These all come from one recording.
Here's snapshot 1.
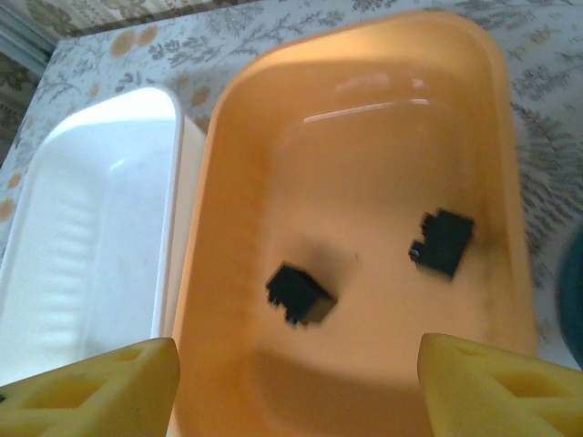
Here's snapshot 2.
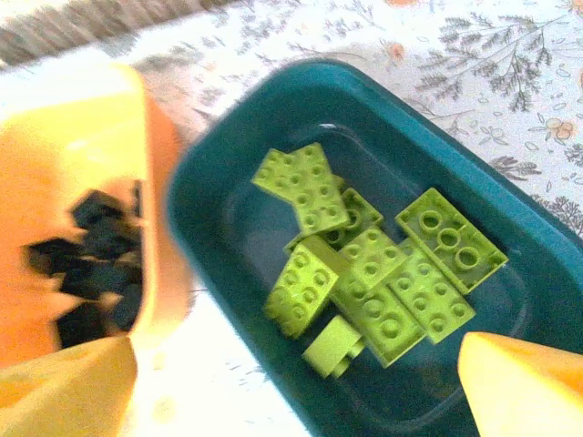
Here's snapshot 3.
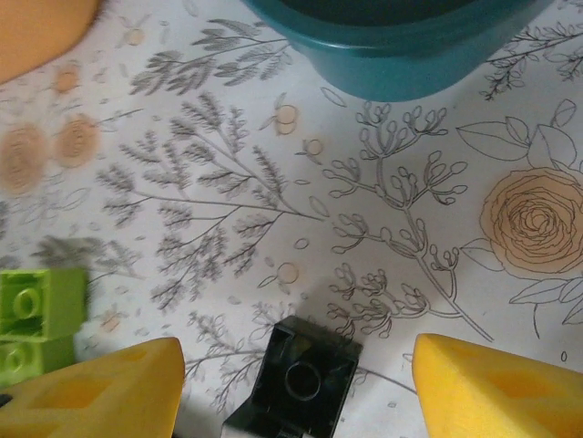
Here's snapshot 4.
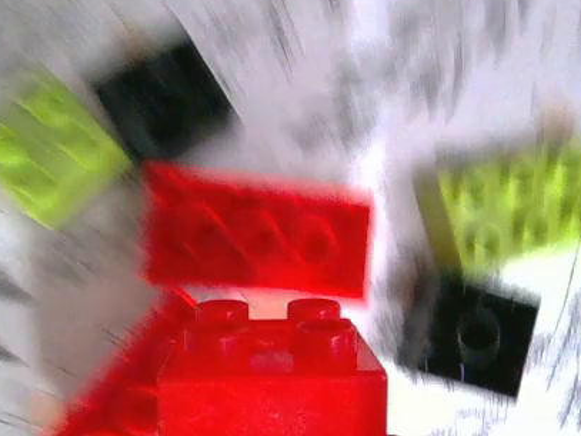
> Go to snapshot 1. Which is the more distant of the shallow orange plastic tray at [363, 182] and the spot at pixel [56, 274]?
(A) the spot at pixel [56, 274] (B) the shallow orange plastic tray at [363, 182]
A
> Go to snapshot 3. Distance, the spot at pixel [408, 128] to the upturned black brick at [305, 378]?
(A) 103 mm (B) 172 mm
A
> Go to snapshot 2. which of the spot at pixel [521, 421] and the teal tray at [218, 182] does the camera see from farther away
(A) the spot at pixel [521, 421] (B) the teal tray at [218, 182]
B
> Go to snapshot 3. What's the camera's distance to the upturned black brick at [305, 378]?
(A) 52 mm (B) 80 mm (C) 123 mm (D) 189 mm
C
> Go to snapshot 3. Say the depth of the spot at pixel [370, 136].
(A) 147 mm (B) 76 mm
A
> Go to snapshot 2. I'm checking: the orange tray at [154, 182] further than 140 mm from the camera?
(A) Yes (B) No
A
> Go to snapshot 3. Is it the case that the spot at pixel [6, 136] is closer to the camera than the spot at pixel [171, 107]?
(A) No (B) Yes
A
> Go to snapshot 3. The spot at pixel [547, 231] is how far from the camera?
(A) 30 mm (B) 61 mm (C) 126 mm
C
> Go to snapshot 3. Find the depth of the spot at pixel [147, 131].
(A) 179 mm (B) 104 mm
A
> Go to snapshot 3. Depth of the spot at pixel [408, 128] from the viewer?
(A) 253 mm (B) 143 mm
B
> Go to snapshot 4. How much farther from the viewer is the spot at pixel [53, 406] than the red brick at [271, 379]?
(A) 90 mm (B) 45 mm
A
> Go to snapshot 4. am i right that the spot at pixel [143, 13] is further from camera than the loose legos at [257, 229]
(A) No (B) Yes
B
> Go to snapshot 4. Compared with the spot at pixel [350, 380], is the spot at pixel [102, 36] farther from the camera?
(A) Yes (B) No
A
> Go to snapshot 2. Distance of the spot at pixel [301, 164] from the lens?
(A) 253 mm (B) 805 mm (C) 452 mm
A
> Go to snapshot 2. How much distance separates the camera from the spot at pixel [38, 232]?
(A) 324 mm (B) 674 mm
A
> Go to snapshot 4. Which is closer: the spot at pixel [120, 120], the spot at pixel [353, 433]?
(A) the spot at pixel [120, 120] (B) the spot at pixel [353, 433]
B
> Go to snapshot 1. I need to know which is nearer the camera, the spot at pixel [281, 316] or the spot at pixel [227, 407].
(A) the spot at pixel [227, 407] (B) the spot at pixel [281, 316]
A
